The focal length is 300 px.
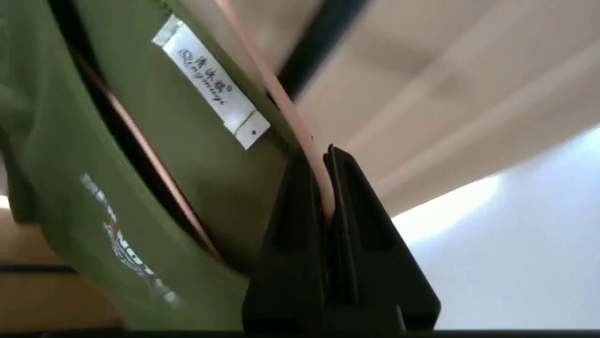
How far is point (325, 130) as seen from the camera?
2.302 feet

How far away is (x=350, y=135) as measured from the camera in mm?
720

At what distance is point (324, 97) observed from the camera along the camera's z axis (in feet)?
1.947
